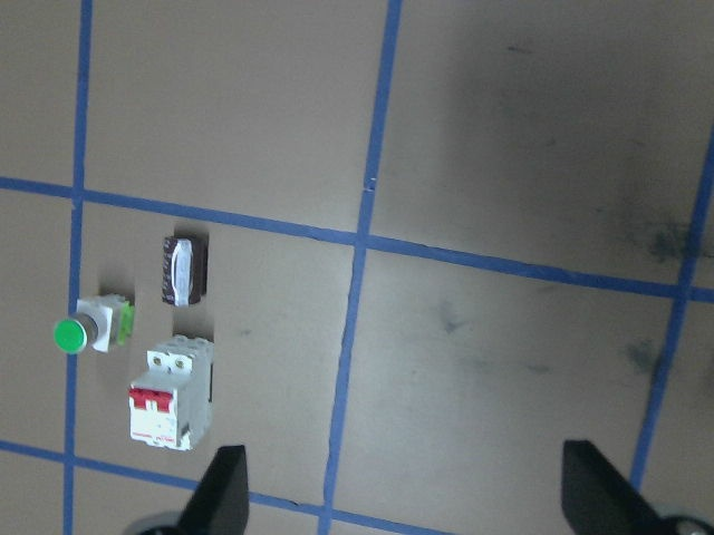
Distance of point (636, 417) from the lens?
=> around 0.401 m
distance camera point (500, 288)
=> around 0.397 m
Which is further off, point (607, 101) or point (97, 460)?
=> point (97, 460)
